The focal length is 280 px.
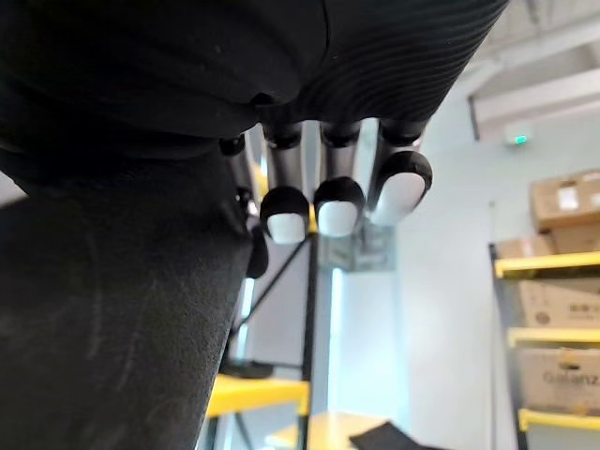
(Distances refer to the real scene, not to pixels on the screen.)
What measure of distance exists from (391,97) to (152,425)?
10.8cm

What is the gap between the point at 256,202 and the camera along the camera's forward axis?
0.395 ft

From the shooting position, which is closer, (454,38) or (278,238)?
(454,38)

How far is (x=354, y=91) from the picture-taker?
7.0 centimetres

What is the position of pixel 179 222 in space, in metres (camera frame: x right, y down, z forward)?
(-0.032, -0.004, 0.077)

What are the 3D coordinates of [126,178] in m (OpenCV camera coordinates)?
(-0.040, -0.014, 0.067)

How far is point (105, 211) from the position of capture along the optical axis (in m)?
0.065

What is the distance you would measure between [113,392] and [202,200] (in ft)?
0.174

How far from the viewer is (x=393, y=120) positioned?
8.0cm

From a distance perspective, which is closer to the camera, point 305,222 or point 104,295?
point 104,295

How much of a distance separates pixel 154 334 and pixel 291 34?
8.0 cm

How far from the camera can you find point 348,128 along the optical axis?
91 millimetres

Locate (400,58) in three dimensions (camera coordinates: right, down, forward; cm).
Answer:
(2.3, -3.9, 6.3)

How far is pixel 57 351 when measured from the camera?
0.060 m

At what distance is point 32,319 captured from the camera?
0.191 feet

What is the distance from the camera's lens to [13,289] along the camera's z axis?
57 millimetres

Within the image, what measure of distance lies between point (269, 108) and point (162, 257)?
2.00 inches

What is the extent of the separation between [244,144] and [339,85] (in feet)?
0.129

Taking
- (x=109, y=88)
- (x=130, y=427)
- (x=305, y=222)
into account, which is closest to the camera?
(x=109, y=88)

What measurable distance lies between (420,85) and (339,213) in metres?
0.051

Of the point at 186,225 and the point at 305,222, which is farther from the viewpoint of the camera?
the point at 305,222

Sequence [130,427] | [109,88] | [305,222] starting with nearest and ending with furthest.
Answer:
[109,88], [130,427], [305,222]

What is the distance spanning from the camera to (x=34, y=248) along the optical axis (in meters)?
0.062
